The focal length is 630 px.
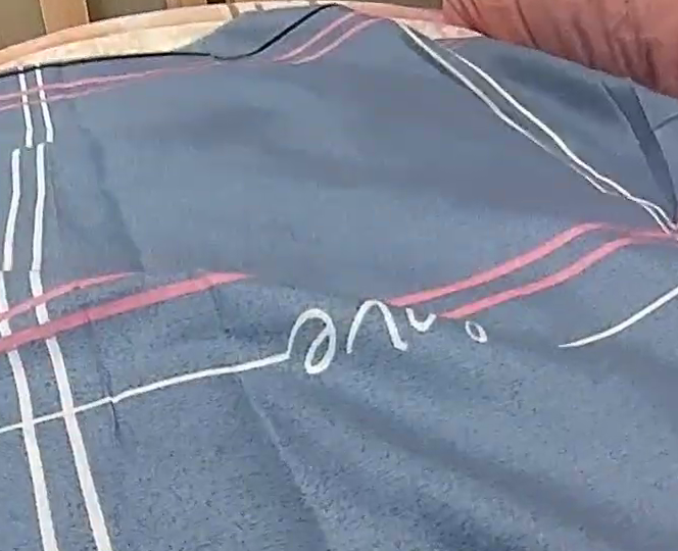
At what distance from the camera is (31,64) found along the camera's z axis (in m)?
0.436

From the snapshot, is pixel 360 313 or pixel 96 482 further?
pixel 360 313

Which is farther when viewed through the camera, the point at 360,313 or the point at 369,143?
the point at 369,143

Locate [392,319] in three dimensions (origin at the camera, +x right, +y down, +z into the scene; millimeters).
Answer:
(16, 13, 189)

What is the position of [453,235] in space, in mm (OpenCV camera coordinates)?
(44, -17, 241)

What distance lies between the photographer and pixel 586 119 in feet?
1.241

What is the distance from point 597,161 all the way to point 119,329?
27.2cm

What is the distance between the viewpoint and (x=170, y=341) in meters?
0.175

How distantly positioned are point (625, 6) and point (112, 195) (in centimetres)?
42.5

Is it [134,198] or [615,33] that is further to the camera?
[615,33]

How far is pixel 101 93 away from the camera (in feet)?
1.224

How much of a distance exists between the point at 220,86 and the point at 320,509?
0.317m

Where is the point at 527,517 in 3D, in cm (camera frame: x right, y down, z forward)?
(4.5, 5.1, 13.0)

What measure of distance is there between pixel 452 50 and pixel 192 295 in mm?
364

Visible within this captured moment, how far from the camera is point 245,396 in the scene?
0.518 feet

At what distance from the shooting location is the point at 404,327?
0.610 ft

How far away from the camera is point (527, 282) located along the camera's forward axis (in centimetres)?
21.6

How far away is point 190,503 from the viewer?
0.421 ft

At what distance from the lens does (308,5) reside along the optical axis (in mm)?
564

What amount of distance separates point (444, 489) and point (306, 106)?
26.8 centimetres

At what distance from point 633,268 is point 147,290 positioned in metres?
0.183

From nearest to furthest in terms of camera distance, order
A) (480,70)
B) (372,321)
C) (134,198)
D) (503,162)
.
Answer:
(372,321)
(134,198)
(503,162)
(480,70)

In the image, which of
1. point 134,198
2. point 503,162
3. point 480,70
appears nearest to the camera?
point 134,198
